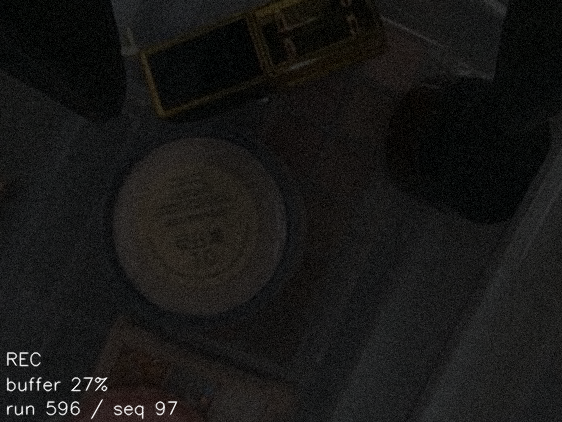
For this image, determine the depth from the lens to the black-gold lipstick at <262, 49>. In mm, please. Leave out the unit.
213

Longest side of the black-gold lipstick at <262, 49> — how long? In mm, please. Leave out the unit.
73

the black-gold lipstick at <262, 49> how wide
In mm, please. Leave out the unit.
26

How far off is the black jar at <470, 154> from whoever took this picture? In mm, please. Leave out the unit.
215

